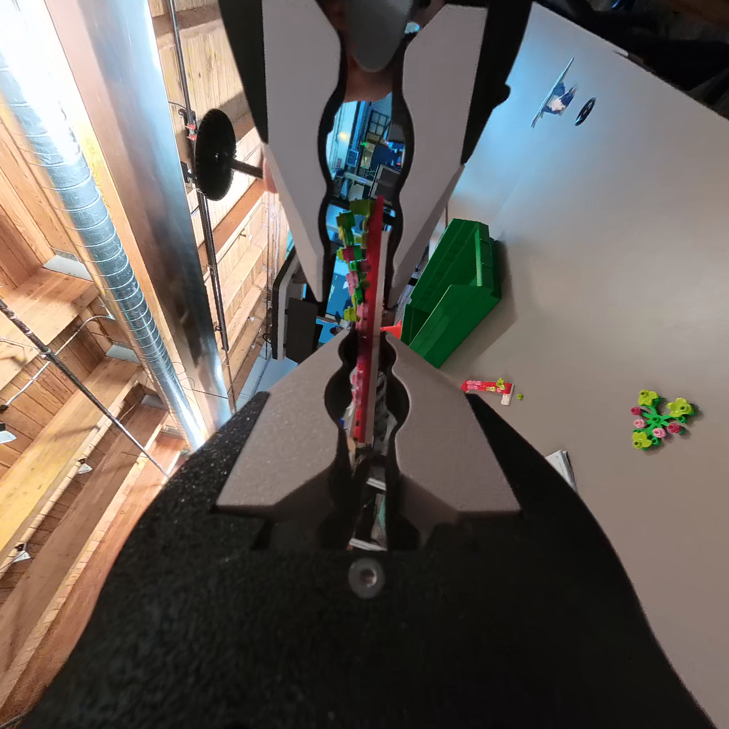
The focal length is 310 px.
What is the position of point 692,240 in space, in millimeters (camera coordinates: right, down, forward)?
(284, -107, 264)

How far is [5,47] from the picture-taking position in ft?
4.035

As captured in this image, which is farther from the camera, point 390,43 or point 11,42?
point 11,42

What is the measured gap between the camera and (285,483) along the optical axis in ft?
0.223

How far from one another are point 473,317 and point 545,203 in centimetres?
21.7

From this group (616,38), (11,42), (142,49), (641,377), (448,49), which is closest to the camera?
(448,49)

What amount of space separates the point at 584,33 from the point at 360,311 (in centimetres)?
84.9

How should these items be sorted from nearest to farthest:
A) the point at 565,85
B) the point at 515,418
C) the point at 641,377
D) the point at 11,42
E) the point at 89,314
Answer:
1. the point at 641,377
2. the point at 515,418
3. the point at 565,85
4. the point at 11,42
5. the point at 89,314

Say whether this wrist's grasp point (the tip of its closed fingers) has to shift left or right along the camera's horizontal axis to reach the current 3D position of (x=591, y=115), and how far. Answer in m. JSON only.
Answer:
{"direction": "right", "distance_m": 0.339}

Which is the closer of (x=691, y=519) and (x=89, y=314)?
(x=691, y=519)

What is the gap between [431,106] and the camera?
106 mm

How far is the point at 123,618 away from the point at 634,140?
0.563 metres

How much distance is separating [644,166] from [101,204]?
8.387ft

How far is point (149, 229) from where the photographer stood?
2474mm

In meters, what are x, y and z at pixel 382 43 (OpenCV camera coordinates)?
(0.007, -0.119, 0.113)

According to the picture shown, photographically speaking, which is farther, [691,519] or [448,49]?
[691,519]

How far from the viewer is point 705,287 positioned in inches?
9.64

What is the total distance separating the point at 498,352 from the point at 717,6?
1.704 m

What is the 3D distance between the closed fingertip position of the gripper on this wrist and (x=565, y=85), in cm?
75.0

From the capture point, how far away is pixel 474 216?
0.848 meters

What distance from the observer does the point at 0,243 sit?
2120mm

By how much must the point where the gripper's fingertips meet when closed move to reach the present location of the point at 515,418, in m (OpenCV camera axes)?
(0.209, 0.090, 0.272)

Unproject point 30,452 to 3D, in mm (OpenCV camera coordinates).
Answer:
(-3032, 796, 2781)

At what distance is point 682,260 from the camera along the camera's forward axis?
0.269 meters

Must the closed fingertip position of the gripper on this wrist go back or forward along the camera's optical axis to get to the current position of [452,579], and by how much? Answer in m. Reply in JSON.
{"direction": "back", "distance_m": 0.103}

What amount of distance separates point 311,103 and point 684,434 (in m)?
0.322

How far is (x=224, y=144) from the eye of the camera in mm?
1579
